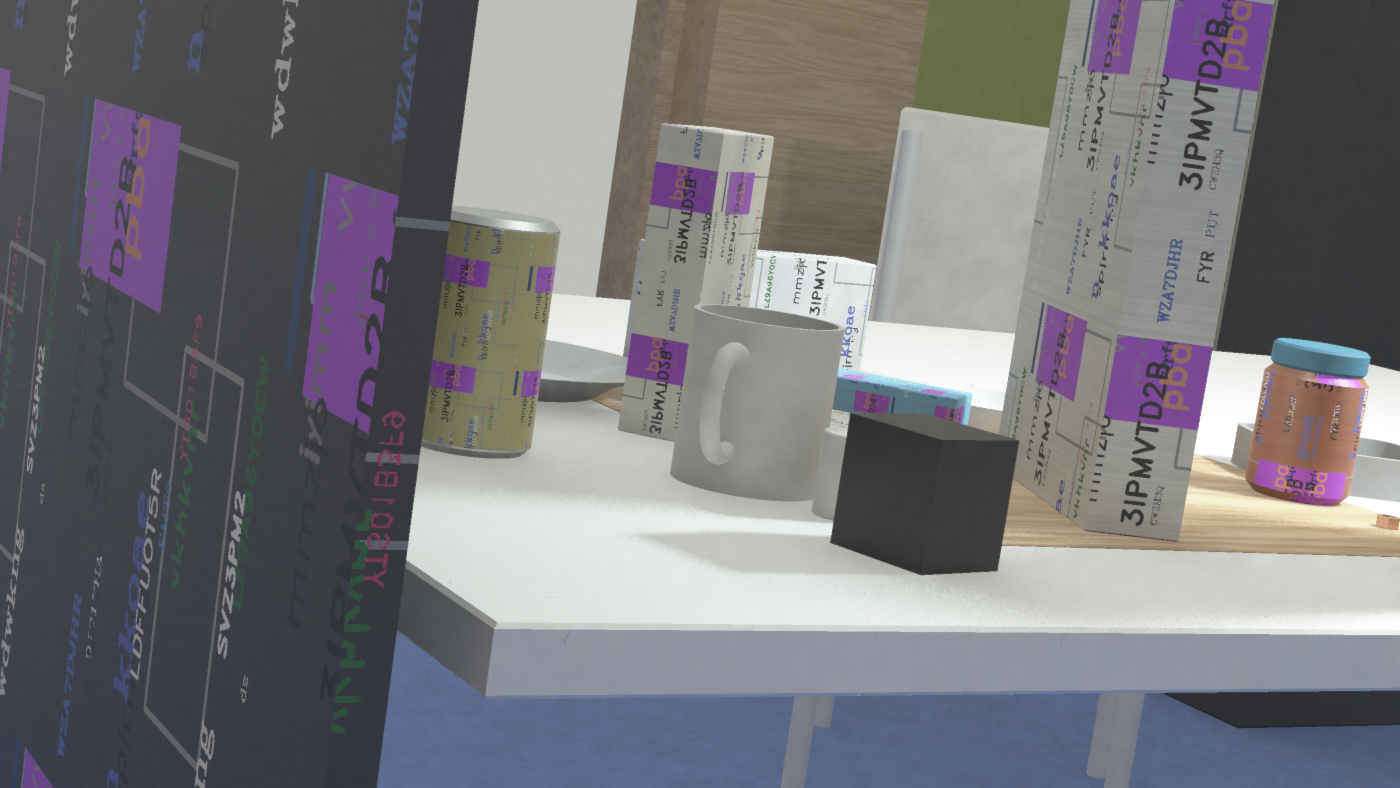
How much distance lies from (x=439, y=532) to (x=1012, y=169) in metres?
2.162

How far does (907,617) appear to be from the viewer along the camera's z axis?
95.9cm

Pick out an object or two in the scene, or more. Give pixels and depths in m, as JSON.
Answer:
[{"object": "nut", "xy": [1387, 521], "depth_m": 1.376}, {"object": "box", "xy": [691, 259], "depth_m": 1.300}]

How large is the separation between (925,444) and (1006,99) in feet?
17.801

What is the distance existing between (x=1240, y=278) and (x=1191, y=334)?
94.72 inches

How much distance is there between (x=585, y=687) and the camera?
0.874 meters

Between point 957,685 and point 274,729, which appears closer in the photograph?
point 274,729

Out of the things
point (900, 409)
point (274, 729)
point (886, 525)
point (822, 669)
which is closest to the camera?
point (274, 729)

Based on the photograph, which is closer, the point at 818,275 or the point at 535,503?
the point at 535,503

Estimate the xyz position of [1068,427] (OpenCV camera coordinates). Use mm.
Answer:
(202, 18, 1268)

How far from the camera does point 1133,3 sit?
4.091 ft

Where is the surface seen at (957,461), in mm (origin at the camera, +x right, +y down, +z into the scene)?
(117, 31, 1048)

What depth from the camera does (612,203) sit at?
3644 millimetres

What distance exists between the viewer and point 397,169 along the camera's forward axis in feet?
2.598

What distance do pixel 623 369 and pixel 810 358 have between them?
32.0 cm

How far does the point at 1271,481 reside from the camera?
1.430 meters

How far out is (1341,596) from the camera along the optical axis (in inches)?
45.10

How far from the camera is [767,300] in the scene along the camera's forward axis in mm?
1522
